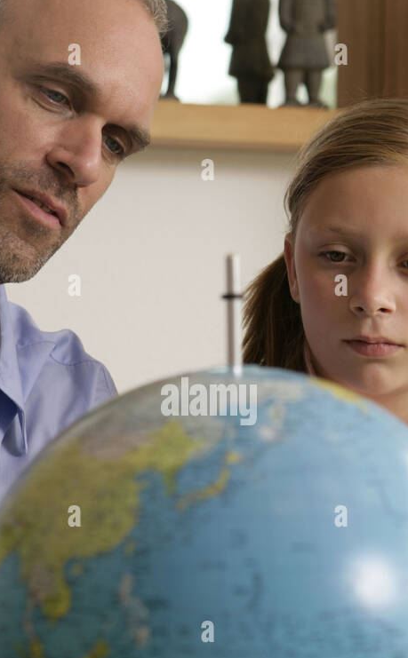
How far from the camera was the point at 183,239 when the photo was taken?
101 inches

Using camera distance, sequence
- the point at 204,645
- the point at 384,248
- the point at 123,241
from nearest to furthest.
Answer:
the point at 204,645
the point at 384,248
the point at 123,241

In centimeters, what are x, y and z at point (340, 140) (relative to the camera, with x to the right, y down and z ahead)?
(15, -21, 143)

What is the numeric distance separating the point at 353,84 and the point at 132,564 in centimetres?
224

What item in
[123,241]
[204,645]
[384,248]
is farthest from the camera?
[123,241]

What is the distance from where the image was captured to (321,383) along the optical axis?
709 millimetres

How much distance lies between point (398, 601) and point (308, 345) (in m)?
0.93

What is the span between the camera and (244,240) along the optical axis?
2.61m

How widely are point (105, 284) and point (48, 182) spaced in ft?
3.64

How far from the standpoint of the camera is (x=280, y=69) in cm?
261

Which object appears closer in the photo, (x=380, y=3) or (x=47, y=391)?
(x=47, y=391)

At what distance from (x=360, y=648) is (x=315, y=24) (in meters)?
2.11

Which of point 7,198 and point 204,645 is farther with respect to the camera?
point 7,198

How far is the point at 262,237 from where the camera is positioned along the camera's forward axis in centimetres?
262

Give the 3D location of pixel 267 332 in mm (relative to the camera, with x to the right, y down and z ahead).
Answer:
(81, 5, 1613)

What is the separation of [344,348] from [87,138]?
355 mm

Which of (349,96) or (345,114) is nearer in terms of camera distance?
(345,114)

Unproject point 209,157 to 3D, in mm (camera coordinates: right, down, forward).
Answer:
(11, -343, 2573)

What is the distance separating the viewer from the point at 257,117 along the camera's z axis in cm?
250

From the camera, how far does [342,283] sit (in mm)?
1319

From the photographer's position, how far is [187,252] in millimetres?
2562

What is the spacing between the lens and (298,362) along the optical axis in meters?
1.56

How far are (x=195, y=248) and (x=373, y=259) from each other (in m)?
1.28
